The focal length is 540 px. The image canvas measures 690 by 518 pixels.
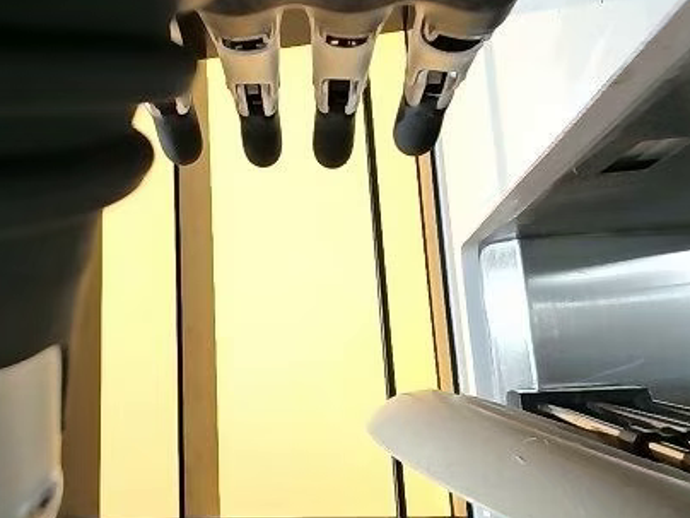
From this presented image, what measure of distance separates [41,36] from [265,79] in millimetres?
106

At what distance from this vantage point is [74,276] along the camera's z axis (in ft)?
0.20

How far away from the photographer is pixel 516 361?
1.559 feet

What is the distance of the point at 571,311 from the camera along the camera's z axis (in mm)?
484

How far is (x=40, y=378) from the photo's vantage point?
61 millimetres

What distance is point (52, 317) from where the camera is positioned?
5.8 cm

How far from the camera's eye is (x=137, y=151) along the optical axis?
6.1 centimetres

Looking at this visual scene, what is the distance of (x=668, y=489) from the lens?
0.17 metres

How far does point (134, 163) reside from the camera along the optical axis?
0.196ft

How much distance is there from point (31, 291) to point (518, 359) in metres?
0.46

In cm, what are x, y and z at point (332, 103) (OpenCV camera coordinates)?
(-0.4, -4.6, 16.4)

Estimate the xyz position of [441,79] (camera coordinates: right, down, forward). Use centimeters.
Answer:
(2.3, -4.4, 14.3)

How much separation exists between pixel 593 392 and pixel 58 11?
0.44 metres

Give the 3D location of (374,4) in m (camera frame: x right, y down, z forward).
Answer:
(0.004, -0.041, 0.093)

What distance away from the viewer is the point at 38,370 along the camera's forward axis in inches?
2.36

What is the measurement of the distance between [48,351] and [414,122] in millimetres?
127
